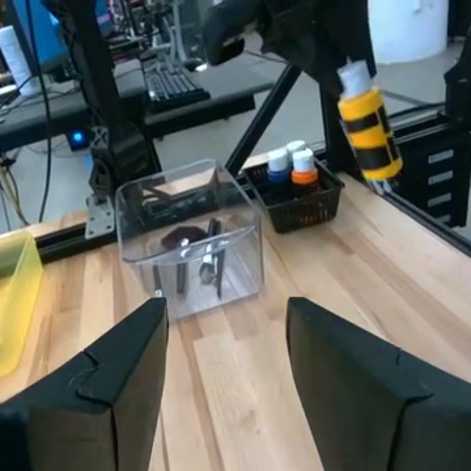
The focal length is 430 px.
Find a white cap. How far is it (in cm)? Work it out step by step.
Position in the image: (356, 79)
Endpoints: (350, 63), (358, 95)
Span in pixels = √((358 - 350)² + (95 - 63)²) = 33 px
True span ≈ 2.6 cm
Distance = focal length × true span / span in pixels = 430 × 2.6 / 33 = 33.9 cm
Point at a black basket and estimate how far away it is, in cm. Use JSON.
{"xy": [295, 211], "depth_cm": 57.4}
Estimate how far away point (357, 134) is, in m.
0.360
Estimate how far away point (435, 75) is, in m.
3.519
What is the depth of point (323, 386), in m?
0.084
